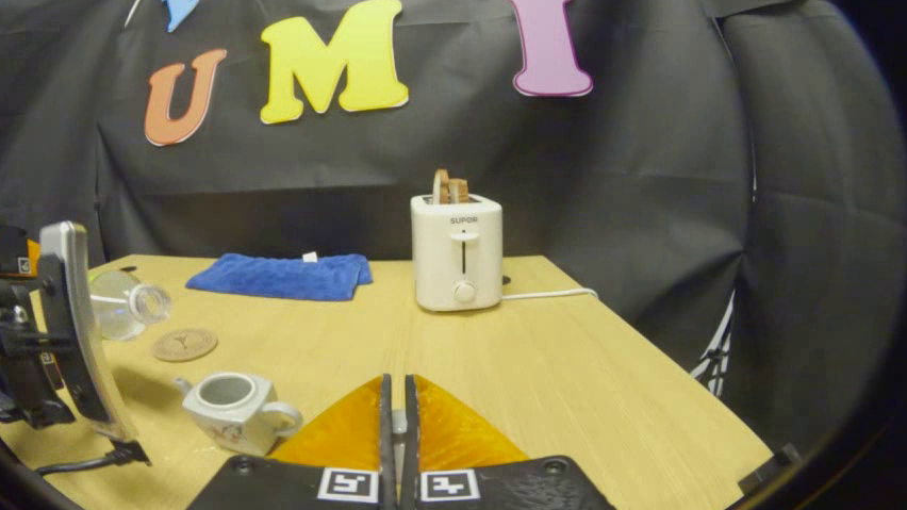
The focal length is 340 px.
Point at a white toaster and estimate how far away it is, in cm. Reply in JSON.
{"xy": [459, 229], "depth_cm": 42.7}
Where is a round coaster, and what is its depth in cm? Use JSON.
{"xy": [184, 344], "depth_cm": 33.2}
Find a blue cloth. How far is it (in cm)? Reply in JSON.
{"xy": [269, 277], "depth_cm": 58.4}
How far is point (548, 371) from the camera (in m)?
0.28
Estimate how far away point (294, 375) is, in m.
0.30
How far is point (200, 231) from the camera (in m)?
0.77
